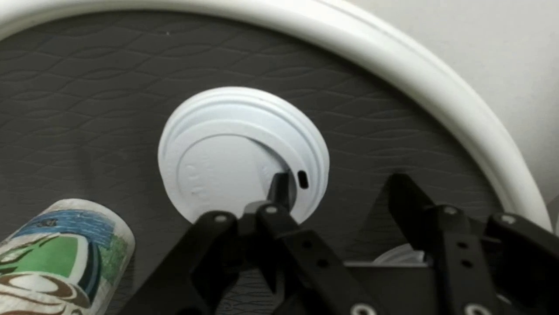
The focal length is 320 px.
**Question:** The plate at (x=100, y=113) — depth? Report lengths in inches. Digits only.
**Answer:** 7

**Question:** Distance of the lid at (x=231, y=162) from the lens? Report lengths in inches. Digits only.
**Answer:** 6

**Question:** Need depth of pixel (x=192, y=16) from the camera. Report lengths in inches. Digits only.
**Answer:** 5

